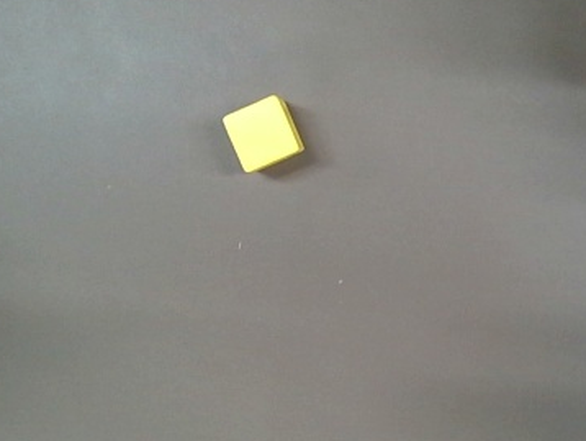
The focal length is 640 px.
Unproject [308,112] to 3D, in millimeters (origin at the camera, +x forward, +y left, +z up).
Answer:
(567, -15, 95)

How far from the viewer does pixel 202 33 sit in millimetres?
571

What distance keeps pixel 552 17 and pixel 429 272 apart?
247mm

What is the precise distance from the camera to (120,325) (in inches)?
23.94

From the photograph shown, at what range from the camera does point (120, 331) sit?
60.9 cm

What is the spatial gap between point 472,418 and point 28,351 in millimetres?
426

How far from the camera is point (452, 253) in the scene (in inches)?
22.22

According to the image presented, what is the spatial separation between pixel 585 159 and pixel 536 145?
46 mm

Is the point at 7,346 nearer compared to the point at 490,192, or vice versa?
the point at 490,192

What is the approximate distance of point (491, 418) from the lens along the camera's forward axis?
0.58 m

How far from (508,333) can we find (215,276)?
0.28 metres

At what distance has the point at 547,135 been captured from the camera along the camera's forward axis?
0.54m

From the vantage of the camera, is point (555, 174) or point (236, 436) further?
point (236, 436)

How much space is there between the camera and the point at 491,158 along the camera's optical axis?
55.2 centimetres

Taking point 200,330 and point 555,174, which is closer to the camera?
point 555,174

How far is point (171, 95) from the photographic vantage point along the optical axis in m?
0.58

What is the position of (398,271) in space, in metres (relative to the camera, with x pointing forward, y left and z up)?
(0.572, -0.097, -0.047)

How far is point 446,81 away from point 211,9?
0.21 m

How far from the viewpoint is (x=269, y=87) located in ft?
1.86

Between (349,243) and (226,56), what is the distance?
19.8 centimetres

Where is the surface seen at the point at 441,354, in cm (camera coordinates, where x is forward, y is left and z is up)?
(57.5, -13.8, -12.5)
